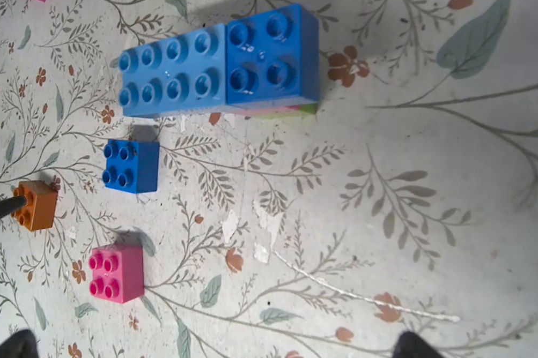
> Which side of the dark-blue square needs a block so the small blue brick at pixel (131, 165) can't slide sideways into it, left or right, from the camera's view?
Left
> To list the dark-blue square after the small blue brick at pixel (131, 165) when naming things across the image from one edge to the other, which edge, right or left, do you begin at?
Left
> Tearing strips off a print of this image starting at its top, which of the dark-blue square or the small blue brick at pixel (131, 165) is torn away first?
The dark-blue square
